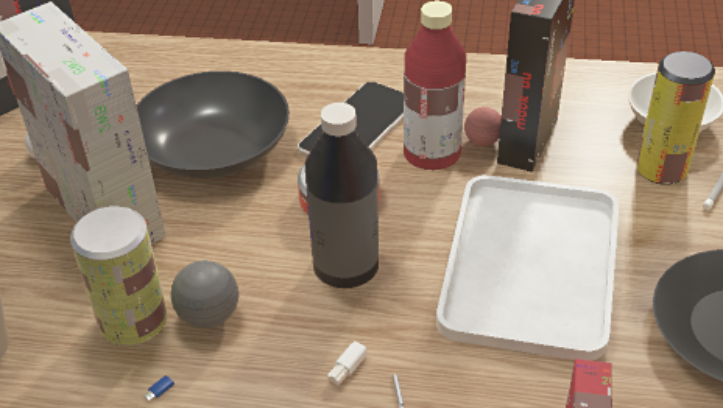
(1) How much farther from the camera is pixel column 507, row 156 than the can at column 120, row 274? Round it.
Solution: Estimated 23 cm.
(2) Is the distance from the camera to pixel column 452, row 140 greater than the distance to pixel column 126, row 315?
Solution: Yes.
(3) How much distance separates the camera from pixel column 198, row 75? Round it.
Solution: Approximately 116 cm.
